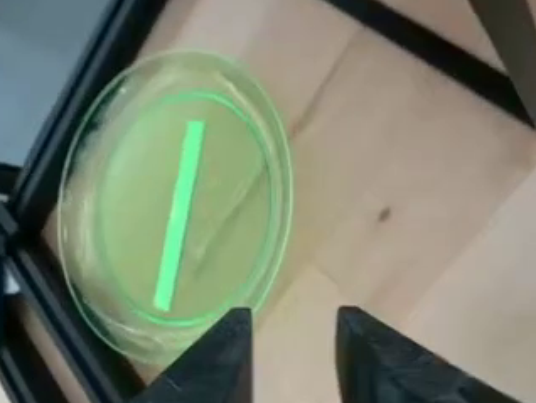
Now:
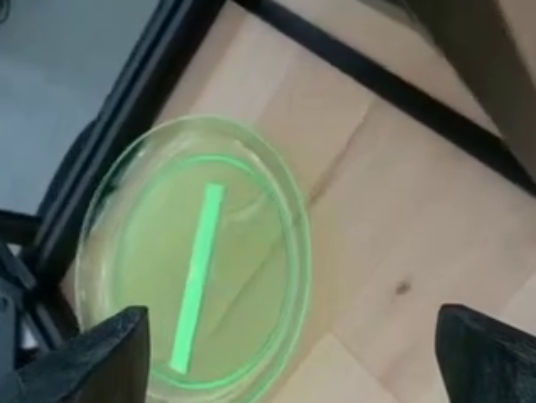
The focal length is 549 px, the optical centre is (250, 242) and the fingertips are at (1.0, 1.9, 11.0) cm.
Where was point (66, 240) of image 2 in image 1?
[47, 182]
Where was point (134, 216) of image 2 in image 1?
[116, 154]
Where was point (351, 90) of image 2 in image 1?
[334, 18]
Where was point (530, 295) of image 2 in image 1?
[506, 216]
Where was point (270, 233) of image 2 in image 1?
[252, 168]
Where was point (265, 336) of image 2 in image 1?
[247, 270]
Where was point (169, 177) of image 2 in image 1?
[151, 114]
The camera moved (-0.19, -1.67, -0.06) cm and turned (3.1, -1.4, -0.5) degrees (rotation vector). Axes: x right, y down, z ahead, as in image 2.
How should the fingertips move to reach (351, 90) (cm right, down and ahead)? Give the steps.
Match in image 1: (334, 18)
Lens distortion: small
Without the rotation = (334, 18) rotated by (-3.1, 1.4, 0.5) degrees = (348, 52)
Parallax in y = 52 - 90 = -38 px
Pixels from centre = 52 - 242 = -190 px
Depth = (focal length · move down - pixels from centre · move ahead) / parallax = (549 · (-1.67) - (-190) · (-0.06)) / (-38) = (-916.83 - 11.4) / (-38) = -928.23 / (-38) = 24.4 cm
Right of the camera = (x - centre x) · depth / focal length = (351 - 250) · 24.4 / 549 = 4.5 cm
Down from the camera = (y - centre y) · depth / focal length = (90 - 242) · 24.4 / 549 = -6.8 cm
Offset = (right, down, depth) - fingertips = (4.5, -6.8, 24.4) - (1.0, 1.9, 11.0) = (3.5, -8.7, 13.4) cm
Between the fingers? no
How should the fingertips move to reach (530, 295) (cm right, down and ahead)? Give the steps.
Match in image 1: (506, 216)
Lens distortion: small
Without the rotation = (506, 216) rotated by (-3.1, 1.4, 0.5) degrees = (522, 248)
Parallax in y = 248 - 295 = -47 px
Pixels from centre = 248 - 242 = 6 px
Depth = (focal length · move down - pixels from centre · move ahead) / parallax = (549 · (-1.67) - 6 · (-0.06)) / (-47) = (-916.83 - (-0.36)) / (-47) = -916.47 / (-47) = 19.5 cm
Right of the camera = (x - centre x) · depth / focal length = (530 - 250) · 19.5 / 549 = 9.9 cm
Down from the camera = (y - centre y) · depth / focal length = (295 - 242) · 19.5 / 549 = 1.9 cm
Offset = (right, down, depth) - fingertips = (9.9, 1.9, 19.5) - (1.0, 1.9, 11.0) = (8.9, 0.0, 8.5) cm
Between the fingers? no
